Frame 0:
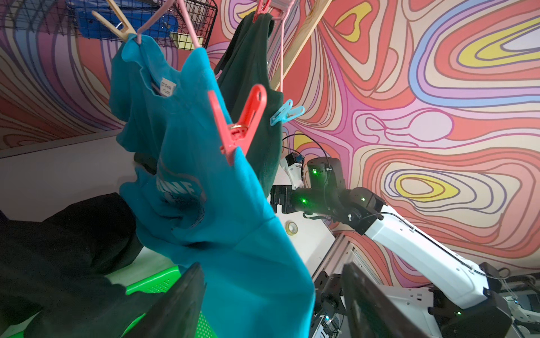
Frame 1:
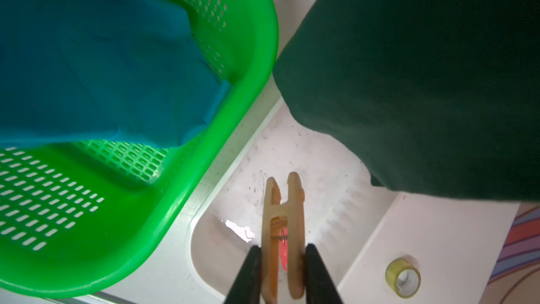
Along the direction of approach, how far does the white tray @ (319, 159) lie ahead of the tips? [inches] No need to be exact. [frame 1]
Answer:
7 inches
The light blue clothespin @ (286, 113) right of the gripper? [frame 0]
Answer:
yes
